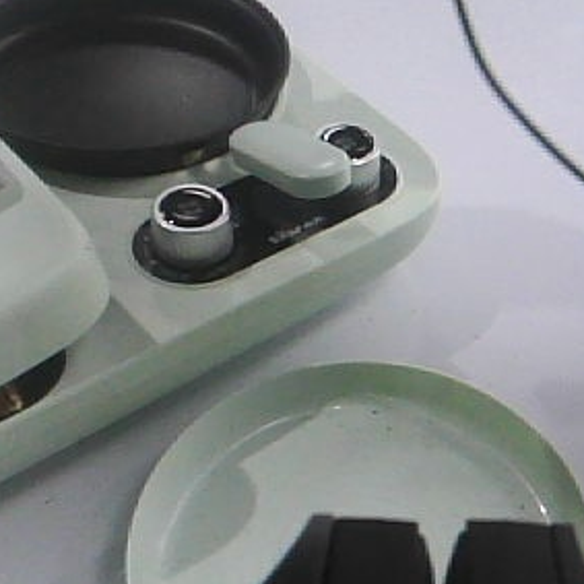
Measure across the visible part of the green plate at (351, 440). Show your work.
Actual span ≈ 17.7 cm
Edges: (129, 545), (549, 446)
Span in pixels = √((549 - 129)² + (545 - 446)²) = 432 px
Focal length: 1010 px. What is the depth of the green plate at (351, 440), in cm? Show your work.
Distance from the camera = focal length × actual span / span in pixels = 1010 × 17.7 / 432 = 41.4 cm
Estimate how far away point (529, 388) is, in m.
0.490
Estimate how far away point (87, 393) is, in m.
0.390
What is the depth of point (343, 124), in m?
0.480
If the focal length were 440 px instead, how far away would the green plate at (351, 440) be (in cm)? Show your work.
Distance from the camera = focal length × actual span / span in pixels = 440 × 17.7 / 432 = 18.0 cm
